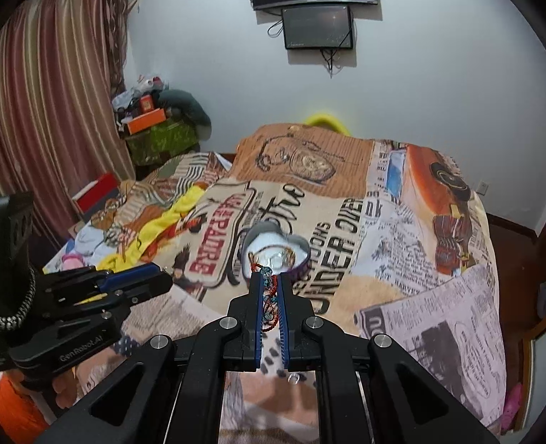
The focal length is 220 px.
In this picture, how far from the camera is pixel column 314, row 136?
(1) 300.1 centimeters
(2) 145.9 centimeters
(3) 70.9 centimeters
(3) 70.9 centimeters
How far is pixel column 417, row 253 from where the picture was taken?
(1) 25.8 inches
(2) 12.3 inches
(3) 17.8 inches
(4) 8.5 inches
(2) 12.3 inches
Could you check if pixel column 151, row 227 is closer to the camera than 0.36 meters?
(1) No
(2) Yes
(1) No
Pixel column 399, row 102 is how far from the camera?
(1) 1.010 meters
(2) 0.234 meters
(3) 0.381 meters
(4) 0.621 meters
(1) 1.010 meters
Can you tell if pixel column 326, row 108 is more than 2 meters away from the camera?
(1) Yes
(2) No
(2) No
